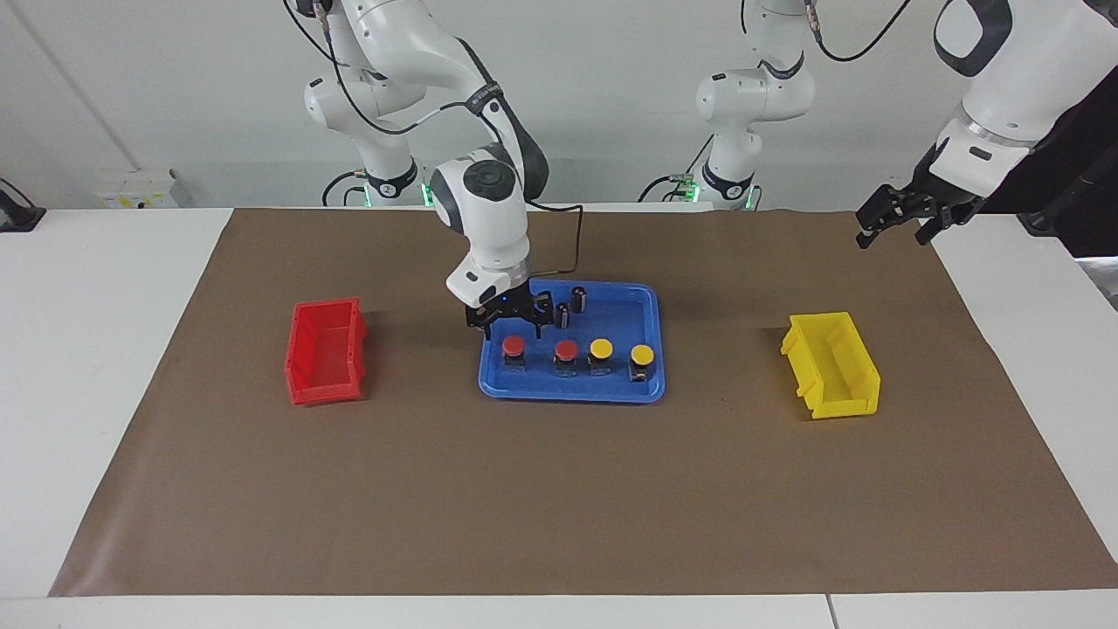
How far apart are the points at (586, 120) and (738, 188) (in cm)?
67.1
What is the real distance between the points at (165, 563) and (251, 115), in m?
1.412
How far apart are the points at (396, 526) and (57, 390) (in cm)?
67.9
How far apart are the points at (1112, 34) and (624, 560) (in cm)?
80.1
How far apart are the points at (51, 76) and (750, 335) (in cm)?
206.6
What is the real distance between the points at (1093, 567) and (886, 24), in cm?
142.5
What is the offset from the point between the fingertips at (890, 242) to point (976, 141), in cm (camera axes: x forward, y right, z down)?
-18.9, -2.6, -8.2
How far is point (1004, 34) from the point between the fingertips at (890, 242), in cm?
28.9
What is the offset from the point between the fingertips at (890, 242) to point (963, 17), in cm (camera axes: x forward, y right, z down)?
-19.3, -4.2, -21.1
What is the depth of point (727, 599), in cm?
78.0
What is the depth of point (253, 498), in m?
0.853
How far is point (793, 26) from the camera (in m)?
0.993
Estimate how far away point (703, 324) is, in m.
1.070
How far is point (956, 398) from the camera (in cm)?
98.2
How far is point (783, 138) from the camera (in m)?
1.854
